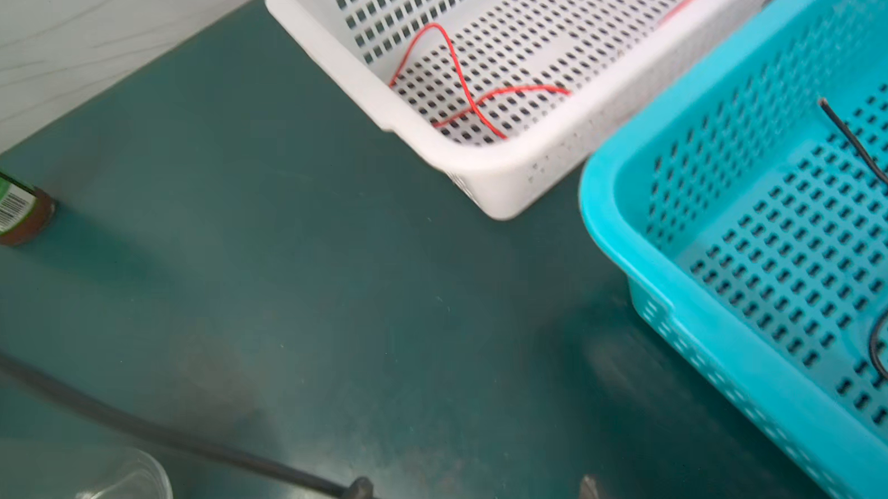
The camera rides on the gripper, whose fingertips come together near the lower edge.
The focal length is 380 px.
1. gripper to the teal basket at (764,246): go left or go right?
Right.
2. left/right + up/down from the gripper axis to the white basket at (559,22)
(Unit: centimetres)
Right: 8.0 centimetres and up: 13.0 centimetres.
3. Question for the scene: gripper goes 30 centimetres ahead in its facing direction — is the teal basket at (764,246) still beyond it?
Nope.
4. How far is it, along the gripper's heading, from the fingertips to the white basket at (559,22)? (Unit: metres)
Approximately 0.338 metres.
